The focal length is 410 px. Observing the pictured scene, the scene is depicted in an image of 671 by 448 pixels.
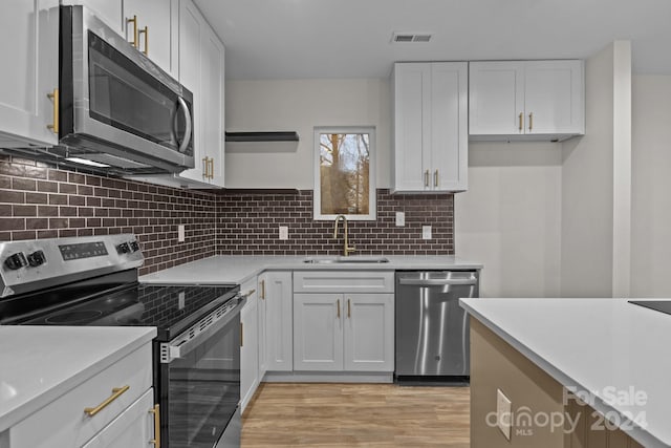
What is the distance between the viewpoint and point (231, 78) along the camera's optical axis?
11.6 ft

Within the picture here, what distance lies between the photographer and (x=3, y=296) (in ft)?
4.32

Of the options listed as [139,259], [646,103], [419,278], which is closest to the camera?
[139,259]

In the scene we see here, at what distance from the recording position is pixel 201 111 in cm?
251

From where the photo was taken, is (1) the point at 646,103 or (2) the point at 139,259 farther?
(1) the point at 646,103

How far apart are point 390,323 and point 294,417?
0.92 metres

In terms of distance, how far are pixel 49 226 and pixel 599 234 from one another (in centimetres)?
337

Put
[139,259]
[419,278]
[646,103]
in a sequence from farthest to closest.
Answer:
[646,103] > [419,278] > [139,259]

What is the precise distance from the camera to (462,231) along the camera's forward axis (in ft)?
11.7

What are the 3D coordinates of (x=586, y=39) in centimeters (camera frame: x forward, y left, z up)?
(280, -171, 126)

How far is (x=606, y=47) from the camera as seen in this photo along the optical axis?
2.91 metres

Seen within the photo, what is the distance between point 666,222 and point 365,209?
252 cm

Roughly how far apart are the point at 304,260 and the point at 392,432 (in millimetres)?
1428

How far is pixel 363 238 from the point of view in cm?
358

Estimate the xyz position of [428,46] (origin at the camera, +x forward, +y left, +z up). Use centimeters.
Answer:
(290, -66, 125)

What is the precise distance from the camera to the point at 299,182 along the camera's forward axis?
361 cm

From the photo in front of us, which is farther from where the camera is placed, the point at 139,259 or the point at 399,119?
the point at 399,119

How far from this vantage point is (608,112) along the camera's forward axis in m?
2.89

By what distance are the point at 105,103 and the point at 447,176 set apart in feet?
8.06

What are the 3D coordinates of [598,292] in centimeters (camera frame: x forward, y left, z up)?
(303, -194, -50)

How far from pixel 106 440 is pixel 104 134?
89cm

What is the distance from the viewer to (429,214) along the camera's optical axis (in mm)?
3557

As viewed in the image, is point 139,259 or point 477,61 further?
point 477,61
